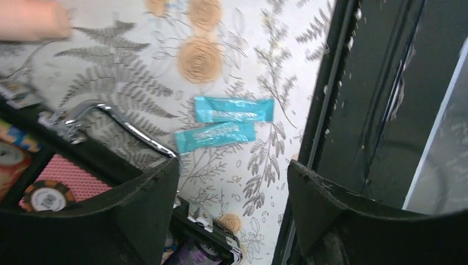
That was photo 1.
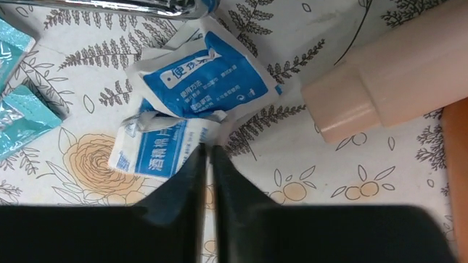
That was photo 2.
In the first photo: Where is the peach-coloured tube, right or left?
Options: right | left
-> left
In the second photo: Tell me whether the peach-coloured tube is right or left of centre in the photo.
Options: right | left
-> right
